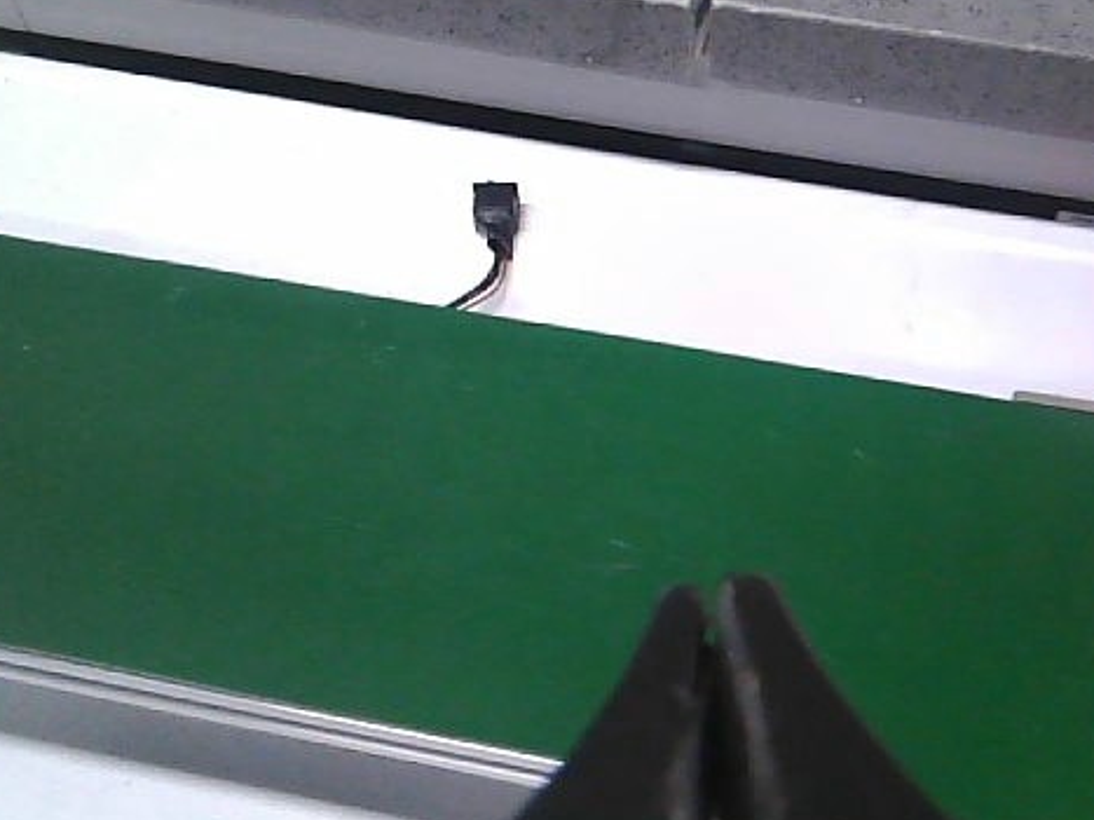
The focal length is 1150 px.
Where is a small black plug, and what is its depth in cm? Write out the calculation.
Location: (495, 197)
Edge pixels: (496, 183), (496, 254)
Size in the image = 254 − 183 = 71 px
Actual size ≈ 3.4 cm
Depth = focal length × actual size ÷ size in the image = 1150 × 3.4 ÷ 71 = 55.1 cm
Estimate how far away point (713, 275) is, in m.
0.514
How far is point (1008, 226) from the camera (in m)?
0.539
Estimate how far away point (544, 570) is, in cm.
33.9
